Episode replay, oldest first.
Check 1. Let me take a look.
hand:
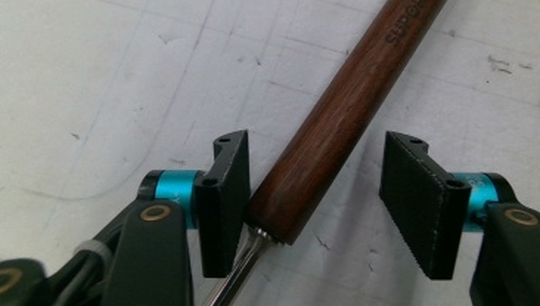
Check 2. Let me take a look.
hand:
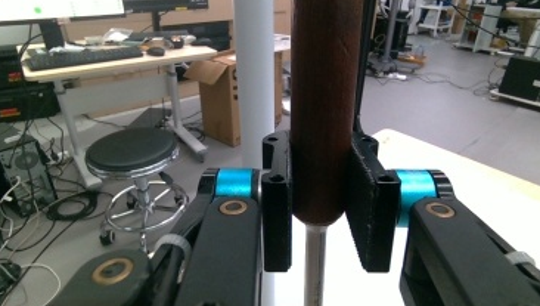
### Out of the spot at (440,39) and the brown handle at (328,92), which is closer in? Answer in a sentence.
Between the spot at (440,39) and the brown handle at (328,92), the lens is nearest to the brown handle at (328,92).

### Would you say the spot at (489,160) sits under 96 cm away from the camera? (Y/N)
N

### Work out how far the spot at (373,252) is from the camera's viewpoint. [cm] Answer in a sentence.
Measured from the camera, the spot at (373,252) is 7.9 cm away.

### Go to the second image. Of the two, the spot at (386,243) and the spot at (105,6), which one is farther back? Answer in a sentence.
Of the pair the spot at (386,243) and the spot at (105,6), the one farther out is the spot at (105,6).

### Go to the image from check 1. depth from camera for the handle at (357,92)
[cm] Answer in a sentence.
The camera sees the handle at (357,92) at a depth of 9.8 cm.

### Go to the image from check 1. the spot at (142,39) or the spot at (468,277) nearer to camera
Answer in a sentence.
Between the spot at (142,39) and the spot at (468,277), the lens is nearest to the spot at (468,277).

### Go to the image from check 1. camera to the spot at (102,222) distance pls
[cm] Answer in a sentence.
From the lens, the spot at (102,222) is about 11.4 cm away.

